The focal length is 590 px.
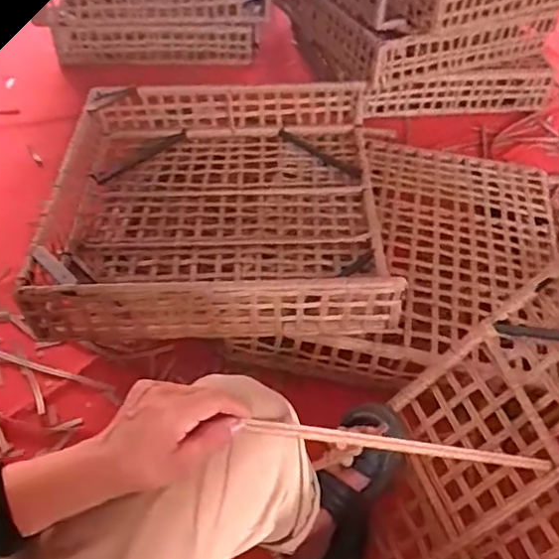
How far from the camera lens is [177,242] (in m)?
1.125

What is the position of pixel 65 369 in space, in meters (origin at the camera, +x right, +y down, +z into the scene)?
(-0.407, 0.172, 1.135)

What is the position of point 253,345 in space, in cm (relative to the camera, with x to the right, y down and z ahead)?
(-4.6, 11.6, 105.3)

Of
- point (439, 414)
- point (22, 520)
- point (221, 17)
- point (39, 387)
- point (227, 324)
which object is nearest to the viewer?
point (22, 520)

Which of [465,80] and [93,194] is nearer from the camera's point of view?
[93,194]

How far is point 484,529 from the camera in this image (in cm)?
76.3

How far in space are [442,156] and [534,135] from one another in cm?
44.5

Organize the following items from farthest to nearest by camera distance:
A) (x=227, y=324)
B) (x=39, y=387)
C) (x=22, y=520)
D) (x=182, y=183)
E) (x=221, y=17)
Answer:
(x=221, y=17)
(x=182, y=183)
(x=39, y=387)
(x=227, y=324)
(x=22, y=520)

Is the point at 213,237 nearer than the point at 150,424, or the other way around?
the point at 150,424

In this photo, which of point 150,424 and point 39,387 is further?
point 39,387

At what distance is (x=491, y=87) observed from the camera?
1554 mm

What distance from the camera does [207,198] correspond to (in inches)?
46.72

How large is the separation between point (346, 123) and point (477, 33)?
1.331 feet

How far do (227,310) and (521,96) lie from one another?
111.0 cm

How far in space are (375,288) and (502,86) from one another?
937 millimetres

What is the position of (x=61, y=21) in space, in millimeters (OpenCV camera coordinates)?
(-560, -662, 1532)

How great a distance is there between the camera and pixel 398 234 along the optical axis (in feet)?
3.809

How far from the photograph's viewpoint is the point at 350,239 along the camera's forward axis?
1.131 m

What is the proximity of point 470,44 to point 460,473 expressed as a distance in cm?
106.0

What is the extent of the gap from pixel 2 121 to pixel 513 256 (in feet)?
4.067

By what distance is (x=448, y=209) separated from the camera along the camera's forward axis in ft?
3.995

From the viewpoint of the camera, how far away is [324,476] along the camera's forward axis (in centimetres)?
86.0

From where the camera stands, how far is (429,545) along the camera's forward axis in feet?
2.783
